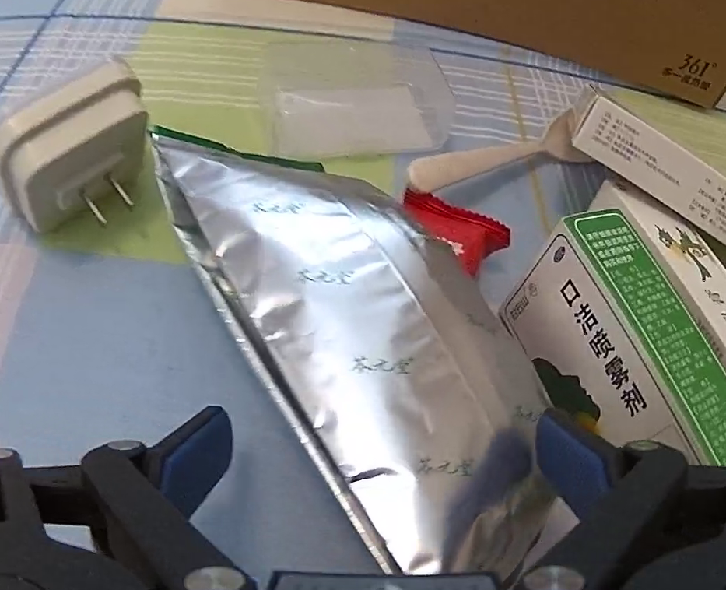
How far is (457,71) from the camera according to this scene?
305 mm

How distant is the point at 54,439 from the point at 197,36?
228mm

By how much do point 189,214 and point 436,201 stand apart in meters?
0.097

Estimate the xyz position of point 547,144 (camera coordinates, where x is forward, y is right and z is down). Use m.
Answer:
(0.273, 0.092, -0.075)

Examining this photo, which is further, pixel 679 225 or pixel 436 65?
pixel 436 65

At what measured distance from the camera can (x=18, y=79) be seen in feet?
0.857

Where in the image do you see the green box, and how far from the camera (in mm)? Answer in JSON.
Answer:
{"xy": [631, 340], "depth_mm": 159}

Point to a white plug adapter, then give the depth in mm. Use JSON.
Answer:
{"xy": [75, 153], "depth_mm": 177}

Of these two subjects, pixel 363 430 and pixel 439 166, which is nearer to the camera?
pixel 363 430

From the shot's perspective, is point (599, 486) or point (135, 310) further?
point (135, 310)

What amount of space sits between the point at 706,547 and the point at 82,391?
0.187m

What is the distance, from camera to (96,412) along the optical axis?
0.180 meters

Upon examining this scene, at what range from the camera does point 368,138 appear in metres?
0.266

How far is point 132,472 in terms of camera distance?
8.8 cm

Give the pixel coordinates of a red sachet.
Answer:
[460,231]

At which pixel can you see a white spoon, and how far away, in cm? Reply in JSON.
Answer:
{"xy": [475, 161], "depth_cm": 24.1}

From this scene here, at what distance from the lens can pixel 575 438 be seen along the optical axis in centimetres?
11.4

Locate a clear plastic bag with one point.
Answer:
[351, 107]

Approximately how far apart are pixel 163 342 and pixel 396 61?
200 millimetres

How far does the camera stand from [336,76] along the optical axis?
0.944 feet

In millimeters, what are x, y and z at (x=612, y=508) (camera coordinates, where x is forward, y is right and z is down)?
(76, 36, 32)

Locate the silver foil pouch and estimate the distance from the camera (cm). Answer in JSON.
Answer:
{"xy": [366, 340], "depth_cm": 15.0}

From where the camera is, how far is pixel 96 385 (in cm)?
18.5
